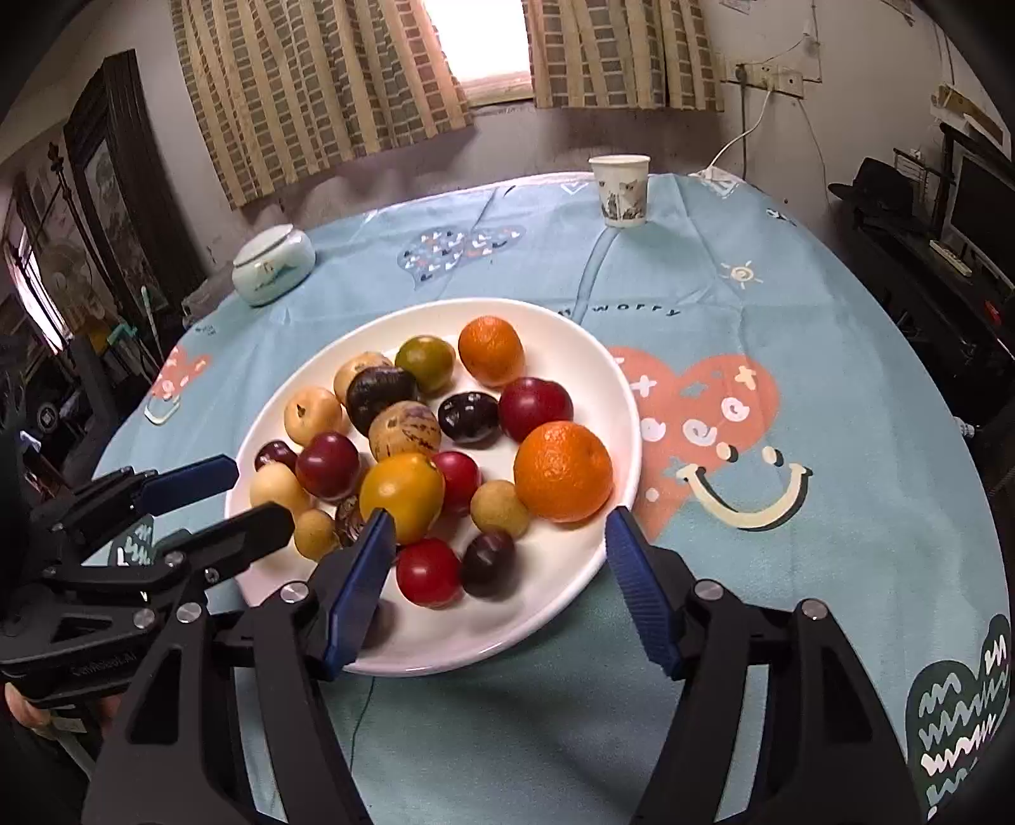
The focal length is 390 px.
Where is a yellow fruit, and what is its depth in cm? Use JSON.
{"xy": [406, 482], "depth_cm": 15.4}
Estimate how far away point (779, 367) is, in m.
0.22
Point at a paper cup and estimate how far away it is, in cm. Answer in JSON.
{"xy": [622, 176], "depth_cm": 35.7}
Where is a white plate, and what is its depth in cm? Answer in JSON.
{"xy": [558, 560], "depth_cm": 16.7}
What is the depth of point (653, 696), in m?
0.12
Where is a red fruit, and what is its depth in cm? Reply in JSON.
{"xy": [530, 402], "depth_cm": 19.6}
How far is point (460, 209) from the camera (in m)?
0.53
